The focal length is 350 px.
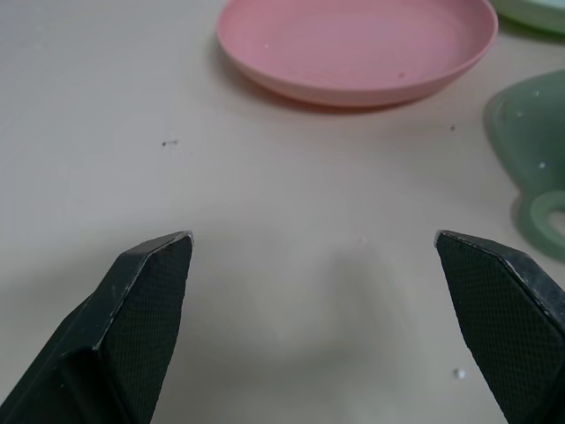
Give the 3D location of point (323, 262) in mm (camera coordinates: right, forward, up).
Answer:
(17, 145, -21)

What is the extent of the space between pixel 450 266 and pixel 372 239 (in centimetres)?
5.7

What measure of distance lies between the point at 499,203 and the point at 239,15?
22.4 cm

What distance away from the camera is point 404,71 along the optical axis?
230 millimetres

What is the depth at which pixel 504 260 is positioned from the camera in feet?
0.238

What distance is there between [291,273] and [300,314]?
0.70 inches

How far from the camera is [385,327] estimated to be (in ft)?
0.397

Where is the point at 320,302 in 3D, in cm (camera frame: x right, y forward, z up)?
(1.5, 13.4, -3.4)

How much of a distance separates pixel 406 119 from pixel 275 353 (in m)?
0.156

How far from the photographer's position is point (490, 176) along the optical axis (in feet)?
0.574

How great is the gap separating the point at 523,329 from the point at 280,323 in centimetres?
8.1

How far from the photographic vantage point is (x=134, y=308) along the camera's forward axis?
0.066m

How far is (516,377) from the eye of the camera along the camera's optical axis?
68 mm

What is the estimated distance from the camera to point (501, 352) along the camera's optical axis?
7.2cm

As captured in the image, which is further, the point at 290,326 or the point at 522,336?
the point at 290,326

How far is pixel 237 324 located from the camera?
126 mm

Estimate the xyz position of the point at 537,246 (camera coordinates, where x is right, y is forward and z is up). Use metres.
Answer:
(0.109, 0.147, -0.014)

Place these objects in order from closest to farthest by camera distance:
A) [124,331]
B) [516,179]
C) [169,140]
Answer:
[124,331], [516,179], [169,140]

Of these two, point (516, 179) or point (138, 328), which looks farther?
point (516, 179)

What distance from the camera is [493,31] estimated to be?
0.732ft

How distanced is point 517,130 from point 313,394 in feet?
0.594

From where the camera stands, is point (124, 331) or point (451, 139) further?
point (451, 139)

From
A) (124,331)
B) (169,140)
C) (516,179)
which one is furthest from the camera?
(169,140)
